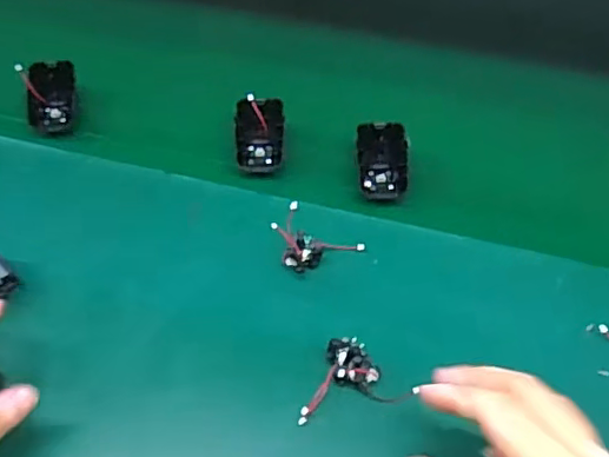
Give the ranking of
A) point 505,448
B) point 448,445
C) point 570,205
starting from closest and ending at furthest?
1. point 505,448
2. point 448,445
3. point 570,205

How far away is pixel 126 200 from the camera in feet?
1.877

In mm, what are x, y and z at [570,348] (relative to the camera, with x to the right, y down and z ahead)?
(205, 92, 518)

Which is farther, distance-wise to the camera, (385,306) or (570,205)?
(570,205)

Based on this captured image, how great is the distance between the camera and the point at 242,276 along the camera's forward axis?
0.534m

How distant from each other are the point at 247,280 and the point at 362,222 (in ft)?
0.361

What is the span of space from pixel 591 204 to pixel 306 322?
1.085 feet

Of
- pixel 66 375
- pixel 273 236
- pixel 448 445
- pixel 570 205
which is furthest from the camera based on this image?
pixel 570 205

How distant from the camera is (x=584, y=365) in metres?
0.510

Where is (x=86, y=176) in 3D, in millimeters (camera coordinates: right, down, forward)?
(-192, -46, 583)

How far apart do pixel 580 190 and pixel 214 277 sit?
0.372 metres

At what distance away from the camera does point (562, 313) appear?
535 millimetres

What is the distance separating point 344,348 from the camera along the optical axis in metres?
0.483

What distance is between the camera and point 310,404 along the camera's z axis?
47.2 centimetres

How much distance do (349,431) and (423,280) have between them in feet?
0.480

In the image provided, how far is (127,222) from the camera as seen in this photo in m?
0.561

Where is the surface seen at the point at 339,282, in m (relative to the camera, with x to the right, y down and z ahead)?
(0.028, 0.043, 0.533)

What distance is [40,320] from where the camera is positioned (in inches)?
20.33

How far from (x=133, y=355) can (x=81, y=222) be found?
0.423ft

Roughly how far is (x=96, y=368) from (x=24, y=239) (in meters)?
0.131

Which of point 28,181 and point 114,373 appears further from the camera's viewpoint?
point 28,181

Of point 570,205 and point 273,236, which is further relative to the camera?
point 570,205

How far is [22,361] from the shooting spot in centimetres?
49.9
